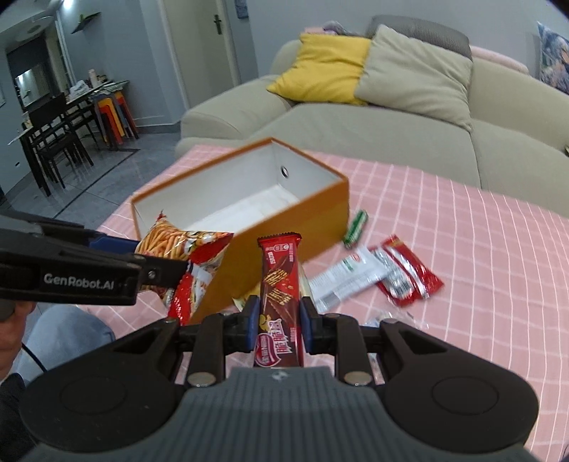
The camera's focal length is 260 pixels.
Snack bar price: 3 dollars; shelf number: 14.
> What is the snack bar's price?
The snack bar costs 3 dollars.
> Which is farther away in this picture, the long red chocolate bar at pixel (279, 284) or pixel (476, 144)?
pixel (476, 144)
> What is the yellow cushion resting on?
The sofa
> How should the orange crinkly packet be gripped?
Grip it gently by an edge so the wrapper isn't crushed or torn.
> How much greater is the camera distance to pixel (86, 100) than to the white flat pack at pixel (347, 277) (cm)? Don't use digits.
one hundred sixty-three centimetres
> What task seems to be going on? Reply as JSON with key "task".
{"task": "moving packaged items between the table and an open box"}
